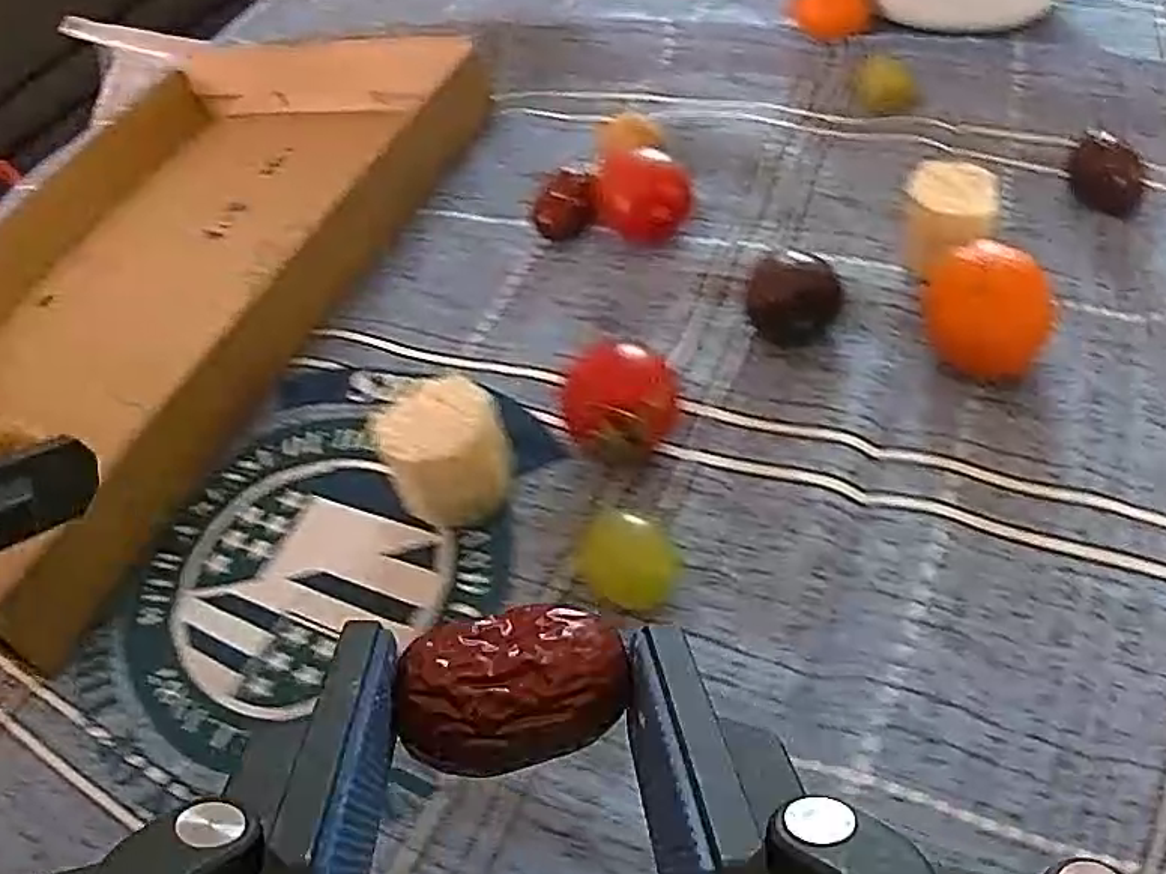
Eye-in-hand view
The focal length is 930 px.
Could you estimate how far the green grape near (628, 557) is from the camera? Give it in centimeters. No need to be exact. I'd say 21 centimeters.
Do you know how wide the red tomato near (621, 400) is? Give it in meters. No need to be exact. Around 0.03 meters, I'd say.
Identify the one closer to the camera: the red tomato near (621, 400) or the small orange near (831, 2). The red tomato is the nearer one.
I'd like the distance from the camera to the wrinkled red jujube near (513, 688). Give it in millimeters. Looks like 114 millimeters.
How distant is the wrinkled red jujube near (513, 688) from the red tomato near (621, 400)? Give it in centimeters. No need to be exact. Around 13 centimeters.
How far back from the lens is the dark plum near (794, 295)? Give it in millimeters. Close to 247 millimeters.
